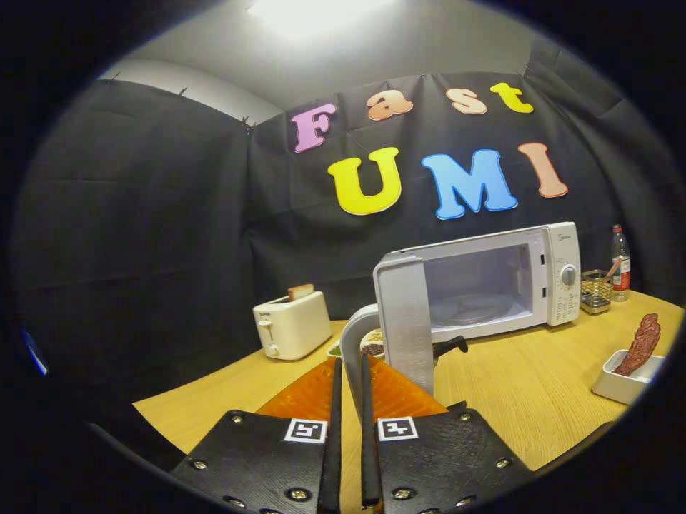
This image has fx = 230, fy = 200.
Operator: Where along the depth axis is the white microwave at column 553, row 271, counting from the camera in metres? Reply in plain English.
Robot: The depth is 0.303 m.
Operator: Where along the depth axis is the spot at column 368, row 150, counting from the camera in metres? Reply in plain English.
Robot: The depth is 0.927 m.
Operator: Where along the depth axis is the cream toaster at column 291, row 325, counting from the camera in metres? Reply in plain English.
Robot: The depth is 0.517 m.
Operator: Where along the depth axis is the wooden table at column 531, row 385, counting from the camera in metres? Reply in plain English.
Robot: The depth is 0.196 m.
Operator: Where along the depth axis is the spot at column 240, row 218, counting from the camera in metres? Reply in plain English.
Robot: The depth is 1.045 m.
